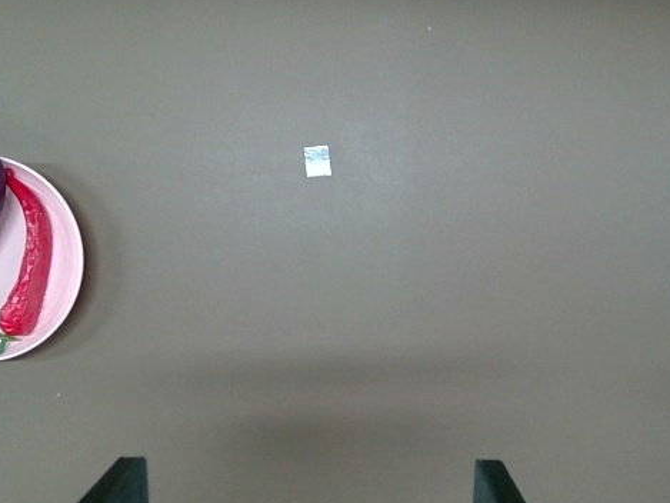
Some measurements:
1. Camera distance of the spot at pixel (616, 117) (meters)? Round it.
0.55 m
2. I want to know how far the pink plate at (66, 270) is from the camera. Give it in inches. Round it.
21 in
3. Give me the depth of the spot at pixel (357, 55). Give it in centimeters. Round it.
55 cm
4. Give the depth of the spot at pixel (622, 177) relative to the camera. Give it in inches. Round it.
22 in
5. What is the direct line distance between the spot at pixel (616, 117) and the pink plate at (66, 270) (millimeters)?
565 mm
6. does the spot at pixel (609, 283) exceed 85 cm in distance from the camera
no
